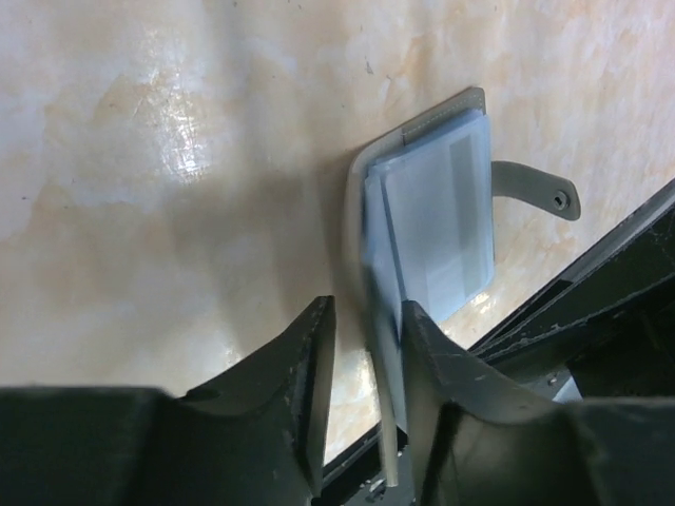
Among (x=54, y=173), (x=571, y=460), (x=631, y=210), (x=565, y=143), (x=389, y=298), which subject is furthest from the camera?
(x=631, y=210)

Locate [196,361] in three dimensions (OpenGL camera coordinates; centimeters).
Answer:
(-4.7, -3.6, -15.6)

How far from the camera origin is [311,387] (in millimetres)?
96

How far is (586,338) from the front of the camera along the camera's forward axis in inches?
6.58

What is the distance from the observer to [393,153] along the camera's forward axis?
0.18 metres

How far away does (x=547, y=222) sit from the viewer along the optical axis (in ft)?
1.05

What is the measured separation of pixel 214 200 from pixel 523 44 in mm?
188

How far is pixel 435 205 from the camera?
198mm

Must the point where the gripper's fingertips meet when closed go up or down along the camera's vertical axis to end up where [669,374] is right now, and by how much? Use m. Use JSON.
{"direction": "down", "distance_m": 0.024}

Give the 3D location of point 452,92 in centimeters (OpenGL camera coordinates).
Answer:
(5.3, 7.4, -20.6)

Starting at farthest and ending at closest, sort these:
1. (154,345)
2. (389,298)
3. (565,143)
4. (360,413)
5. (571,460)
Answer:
(565,143)
(360,413)
(389,298)
(154,345)
(571,460)

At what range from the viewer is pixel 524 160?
270 mm

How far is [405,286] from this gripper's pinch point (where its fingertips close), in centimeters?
5.7

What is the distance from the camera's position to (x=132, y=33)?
116 millimetres

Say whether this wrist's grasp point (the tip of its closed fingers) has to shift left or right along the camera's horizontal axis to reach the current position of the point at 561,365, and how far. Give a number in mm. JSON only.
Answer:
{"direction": "right", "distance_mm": 87}

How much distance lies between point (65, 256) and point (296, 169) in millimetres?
75

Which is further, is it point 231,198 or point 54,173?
point 231,198

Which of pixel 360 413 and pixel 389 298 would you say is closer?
pixel 389 298

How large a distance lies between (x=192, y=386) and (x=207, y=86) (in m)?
0.10

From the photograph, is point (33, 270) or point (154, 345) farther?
point (154, 345)

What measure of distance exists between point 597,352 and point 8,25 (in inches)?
8.52

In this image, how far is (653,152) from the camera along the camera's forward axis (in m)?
0.45

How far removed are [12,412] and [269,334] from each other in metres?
0.14

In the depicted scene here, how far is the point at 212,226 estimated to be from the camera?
0.15m

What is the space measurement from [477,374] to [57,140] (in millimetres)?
109

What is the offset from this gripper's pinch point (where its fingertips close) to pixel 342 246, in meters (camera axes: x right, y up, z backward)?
(-0.007, 0.022, -0.037)

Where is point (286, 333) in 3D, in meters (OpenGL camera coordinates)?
(-0.012, -0.019, -0.110)
